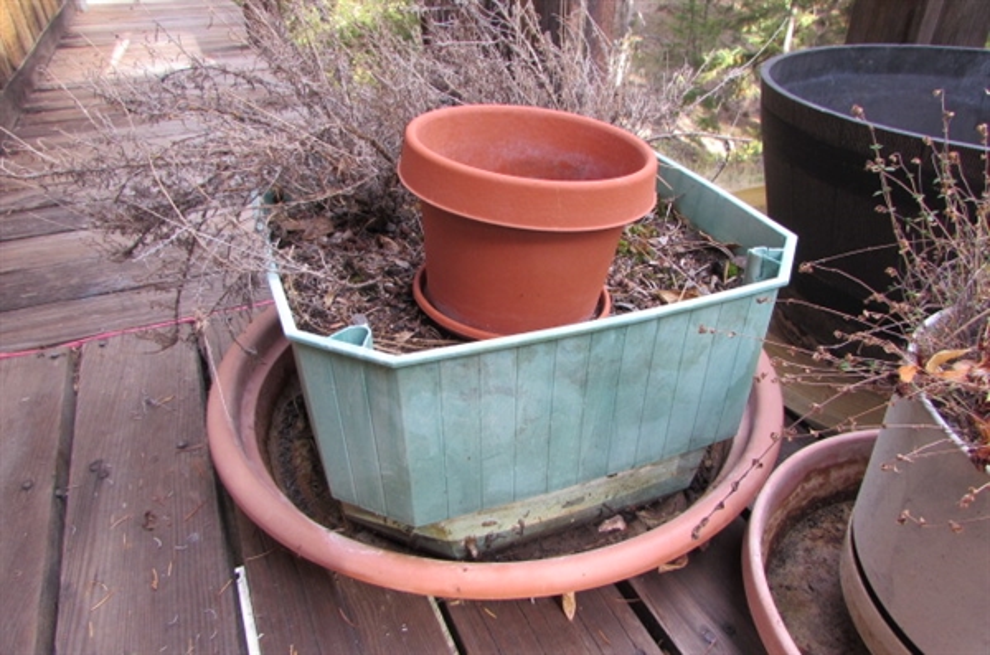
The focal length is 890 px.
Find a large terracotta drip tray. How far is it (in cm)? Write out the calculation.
Pixel: (492, 525)
Edge pixels: (268, 466), (703, 489)
Apparent size = √((703 - 268)² + (489 - 466)²) = 436 px
Real size ≈ 38.8 cm
Distance from the camera = focal length · real size / apparent size = 890 · 38.8 / 436 = 79.2 cm
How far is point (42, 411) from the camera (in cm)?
90.0
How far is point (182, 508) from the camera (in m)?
0.800
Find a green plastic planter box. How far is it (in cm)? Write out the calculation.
Pixel: (542, 400)
Edge pixels: (329, 479), (769, 315)
Apparent size = √((769 - 329)² + (479 - 315)²) = 470 px
Real size ≈ 36.4 cm
Distance from the camera = focal length · real size / apparent size = 890 · 36.4 / 470 = 68.9 cm
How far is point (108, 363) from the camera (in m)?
0.963
